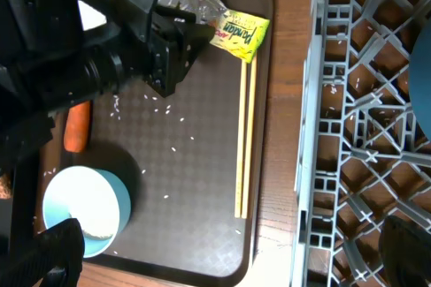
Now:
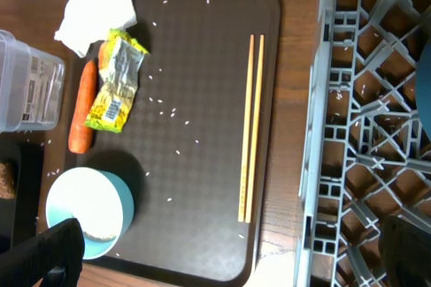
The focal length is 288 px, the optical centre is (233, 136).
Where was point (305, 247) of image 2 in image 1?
[301, 241]
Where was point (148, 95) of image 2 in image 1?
[143, 93]
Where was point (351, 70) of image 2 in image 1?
[345, 63]
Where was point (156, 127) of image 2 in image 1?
[151, 124]
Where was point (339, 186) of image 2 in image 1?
[334, 180]
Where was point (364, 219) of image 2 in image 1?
[358, 212]
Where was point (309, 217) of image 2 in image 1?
[304, 212]
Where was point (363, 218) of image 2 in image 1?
[358, 212]
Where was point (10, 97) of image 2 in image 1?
hidden
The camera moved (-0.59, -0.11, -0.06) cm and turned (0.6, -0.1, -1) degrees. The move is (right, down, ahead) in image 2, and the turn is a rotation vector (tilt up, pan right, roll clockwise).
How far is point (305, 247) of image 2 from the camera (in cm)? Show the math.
Same point in image 1: (301, 241)
Lens distortion: small
Without the rotation = (301, 241) rotated by (-0.6, 0.1, 1) degrees = (300, 246)
Shift in x = 300 − 305 = -5 px, too small to triangulate
Depth by eye ≈ 26.2 cm
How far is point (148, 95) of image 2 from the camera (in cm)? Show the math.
Same point in image 1: (143, 93)
Lens distortion: small
Without the rotation = (143, 93) rotated by (-0.6, 0.1, 1) degrees = (144, 95)
Shift in x = 144 − 148 = -4 px, too small to triangulate
Depth by eye ≈ 40.5 cm
